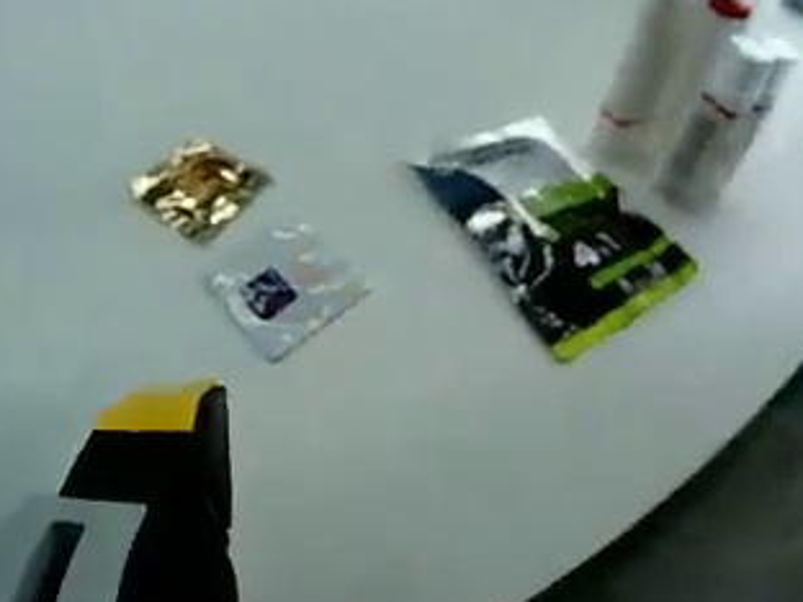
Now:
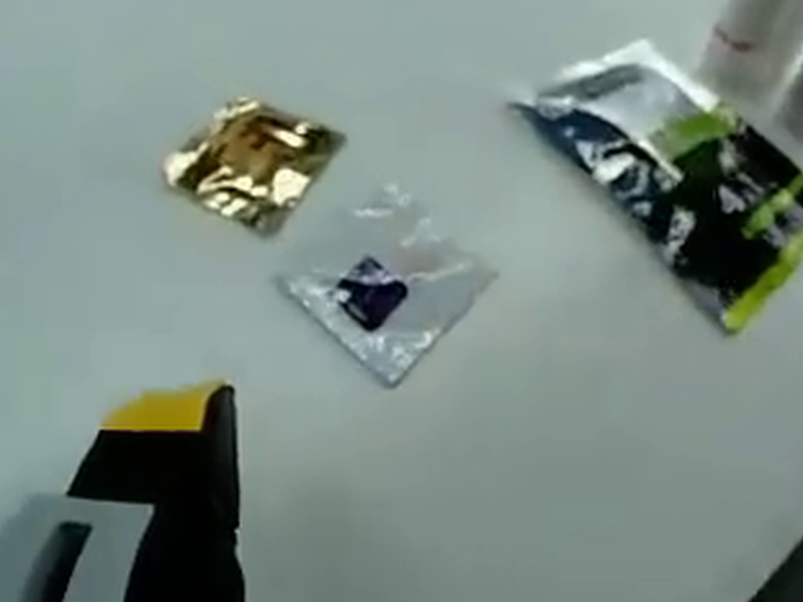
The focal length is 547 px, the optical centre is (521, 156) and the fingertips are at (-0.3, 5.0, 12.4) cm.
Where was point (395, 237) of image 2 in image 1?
[297, 254]
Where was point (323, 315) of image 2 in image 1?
[232, 306]
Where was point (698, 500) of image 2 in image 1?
[509, 493]
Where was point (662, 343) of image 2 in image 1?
[498, 362]
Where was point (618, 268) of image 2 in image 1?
[473, 300]
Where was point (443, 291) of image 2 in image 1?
[325, 299]
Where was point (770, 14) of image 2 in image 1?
[653, 93]
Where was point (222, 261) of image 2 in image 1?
[164, 261]
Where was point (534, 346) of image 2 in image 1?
[389, 348]
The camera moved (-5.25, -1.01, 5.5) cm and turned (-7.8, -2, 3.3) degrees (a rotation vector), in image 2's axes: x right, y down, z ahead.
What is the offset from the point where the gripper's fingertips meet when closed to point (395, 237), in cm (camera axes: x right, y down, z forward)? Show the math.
Match in image 1: (297, 254)
Lens distortion: too large to triangulate
Depth ~ 21.0 cm
Right of the camera ~ -5.0 cm
Down from the camera ~ 3.2 cm
From the fingertips = (right, down, depth) - fingertips = (-5.0, 3.2, 21.0) - (-0.3, 5.0, 12.4) = (-4.7, -1.8, 8.6) cm
Between the fingers? no
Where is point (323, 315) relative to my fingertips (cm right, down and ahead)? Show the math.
Match in image 1: (232, 306)
Lens distortion: too large to triangulate
Depth ~ 18.0 cm
Right of the camera ~ -7.1 cm
Down from the camera ~ 5.7 cm
From the fingertips = (right, down, depth) - fingertips = (-7.1, 5.7, 18.0) - (-0.3, 5.0, 12.4) = (-6.8, 0.7, 5.6) cm
Between the fingers? no
